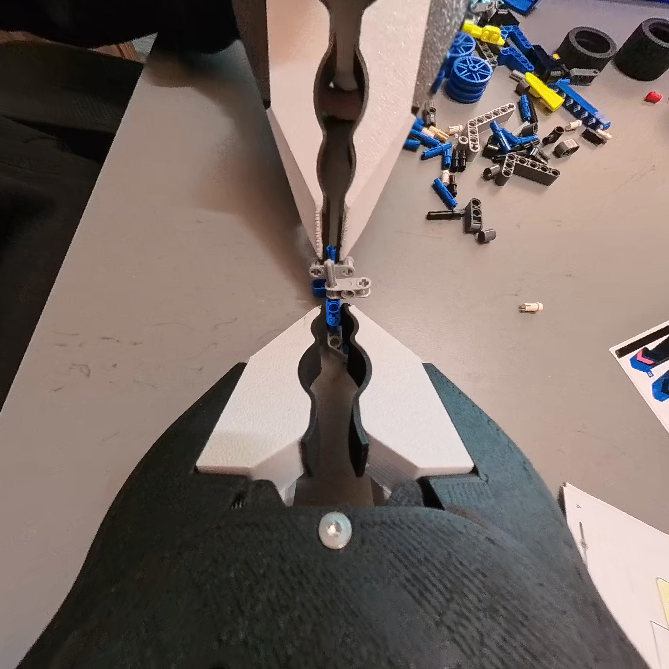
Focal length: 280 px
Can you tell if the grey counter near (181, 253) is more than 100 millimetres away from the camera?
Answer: Yes.
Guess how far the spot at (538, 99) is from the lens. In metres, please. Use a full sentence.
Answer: The camera sees the spot at (538, 99) at a depth of 0.232 metres.
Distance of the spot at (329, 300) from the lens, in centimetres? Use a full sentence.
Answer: Along the camera's viewing axis, the spot at (329, 300) is 14.4 centimetres out.
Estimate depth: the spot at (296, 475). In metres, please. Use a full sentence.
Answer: The range from the camera to the spot at (296, 475) is 0.075 metres.
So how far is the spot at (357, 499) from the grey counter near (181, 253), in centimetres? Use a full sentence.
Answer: distance from the spot at (357, 499) to the grey counter near (181, 253) is roughly 16.7 centimetres
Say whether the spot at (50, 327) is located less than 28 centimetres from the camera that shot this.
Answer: Yes.
